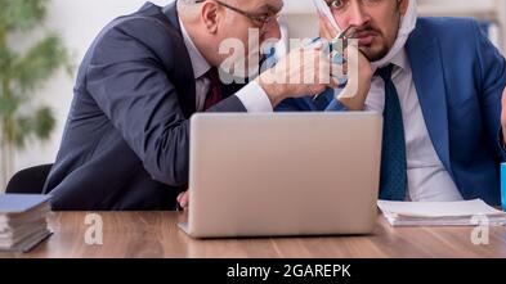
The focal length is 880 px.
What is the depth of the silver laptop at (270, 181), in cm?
143.0
